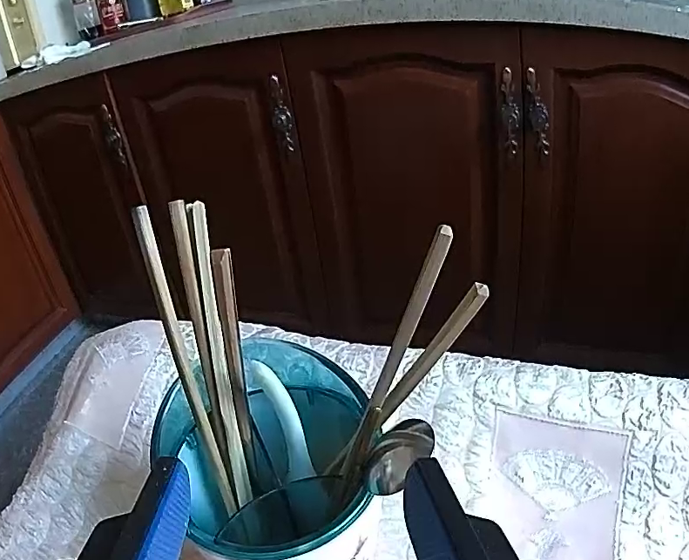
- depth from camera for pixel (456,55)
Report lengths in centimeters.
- Roughly 79.4 cm
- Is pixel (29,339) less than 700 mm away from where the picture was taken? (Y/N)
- N
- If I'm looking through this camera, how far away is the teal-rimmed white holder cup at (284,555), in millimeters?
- Roughly 218 mm
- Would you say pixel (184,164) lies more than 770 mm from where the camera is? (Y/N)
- Y
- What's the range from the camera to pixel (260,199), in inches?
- Roughly 41.9 in
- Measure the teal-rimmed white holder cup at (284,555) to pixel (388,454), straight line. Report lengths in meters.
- Roughly 0.068 m
